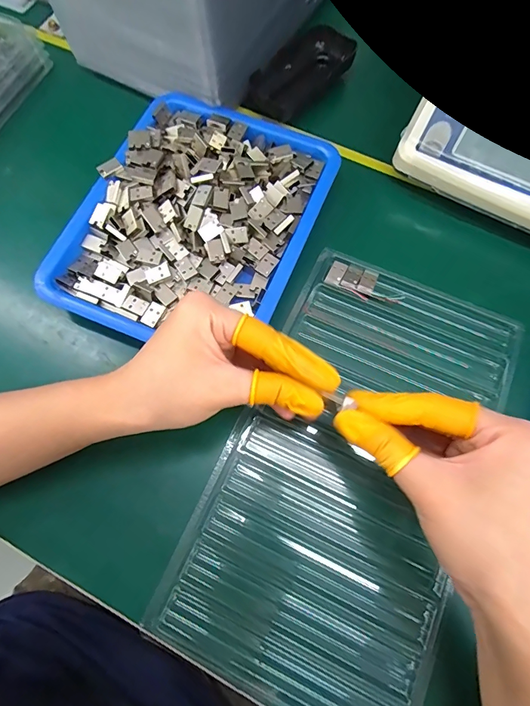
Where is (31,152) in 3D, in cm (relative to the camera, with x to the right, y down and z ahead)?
(-21.9, -18.9, 36.3)

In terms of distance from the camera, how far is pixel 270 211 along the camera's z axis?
0.993 ft

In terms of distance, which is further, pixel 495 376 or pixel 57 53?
pixel 57 53

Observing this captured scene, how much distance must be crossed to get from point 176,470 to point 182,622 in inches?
3.50

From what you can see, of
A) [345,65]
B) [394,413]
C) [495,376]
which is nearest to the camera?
[394,413]

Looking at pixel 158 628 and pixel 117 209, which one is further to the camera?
pixel 117 209

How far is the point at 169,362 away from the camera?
202 mm

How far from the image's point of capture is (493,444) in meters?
0.177

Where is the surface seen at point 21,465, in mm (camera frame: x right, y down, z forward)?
(-148, 69, 235)

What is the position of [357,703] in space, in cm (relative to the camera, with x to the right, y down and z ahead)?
(5.3, 20.2, 22.3)

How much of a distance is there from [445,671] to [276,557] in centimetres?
11.5

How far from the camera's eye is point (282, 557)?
25.7cm

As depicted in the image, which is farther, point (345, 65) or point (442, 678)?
point (345, 65)

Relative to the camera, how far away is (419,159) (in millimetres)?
307

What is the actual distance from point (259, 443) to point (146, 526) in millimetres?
92

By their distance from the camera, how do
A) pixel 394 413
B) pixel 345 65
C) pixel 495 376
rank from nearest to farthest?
1. pixel 394 413
2. pixel 495 376
3. pixel 345 65

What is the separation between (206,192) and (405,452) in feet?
0.766

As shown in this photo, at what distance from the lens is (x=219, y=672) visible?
23.0 cm

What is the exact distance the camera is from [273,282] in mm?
283

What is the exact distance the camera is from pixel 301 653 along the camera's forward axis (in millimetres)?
237

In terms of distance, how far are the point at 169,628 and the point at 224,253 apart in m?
0.252

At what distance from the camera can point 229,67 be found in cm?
31.6

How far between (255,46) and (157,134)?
117 millimetres
